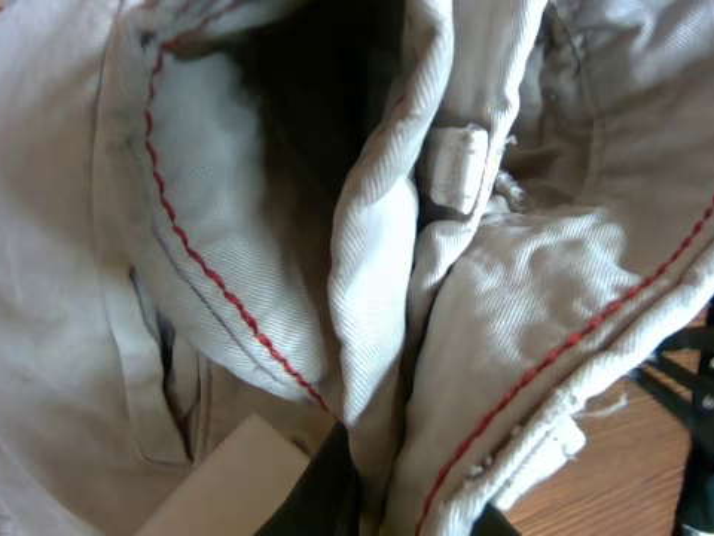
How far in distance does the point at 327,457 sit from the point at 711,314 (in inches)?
20.63

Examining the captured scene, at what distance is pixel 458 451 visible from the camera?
2.92 inches

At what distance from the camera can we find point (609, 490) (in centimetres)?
42.6

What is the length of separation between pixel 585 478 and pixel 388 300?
0.414m

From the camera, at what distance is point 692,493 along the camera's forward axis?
464 millimetres

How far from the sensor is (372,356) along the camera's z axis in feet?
0.291

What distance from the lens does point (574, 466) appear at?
0.401m

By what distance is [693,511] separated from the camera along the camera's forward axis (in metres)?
0.461

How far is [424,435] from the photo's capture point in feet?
0.271

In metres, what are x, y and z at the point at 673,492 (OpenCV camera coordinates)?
(0.327, 0.232, 0.471)

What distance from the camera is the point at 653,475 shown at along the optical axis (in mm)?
452

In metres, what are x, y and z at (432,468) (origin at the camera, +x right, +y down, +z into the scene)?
(0.011, 0.030, 0.072)

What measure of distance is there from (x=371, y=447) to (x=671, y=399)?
244mm

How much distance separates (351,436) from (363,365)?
13 mm

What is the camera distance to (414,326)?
0.321 ft

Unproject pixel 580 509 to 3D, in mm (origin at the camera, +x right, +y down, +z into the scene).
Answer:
(199, 215, 411)
